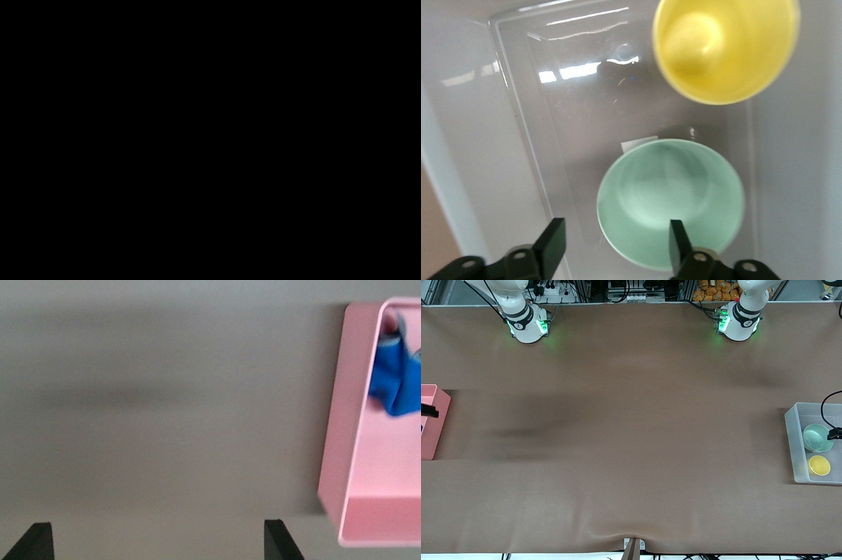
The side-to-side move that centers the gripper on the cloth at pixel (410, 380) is 298 mm right.
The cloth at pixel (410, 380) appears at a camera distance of 448 mm.
